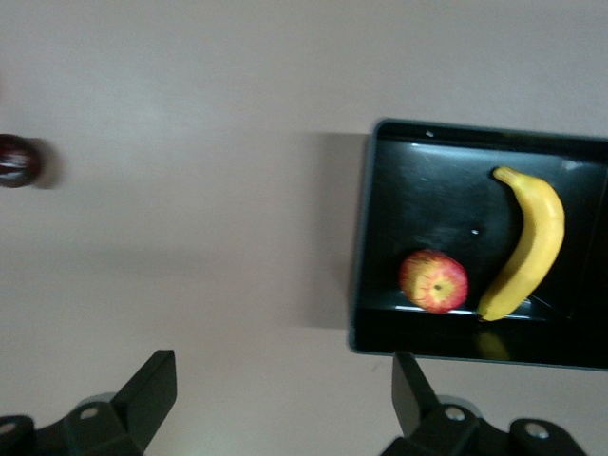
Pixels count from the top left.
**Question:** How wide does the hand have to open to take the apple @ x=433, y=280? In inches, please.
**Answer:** 3.1 in.

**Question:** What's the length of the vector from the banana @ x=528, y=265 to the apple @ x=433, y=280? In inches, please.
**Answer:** 4.9 in.

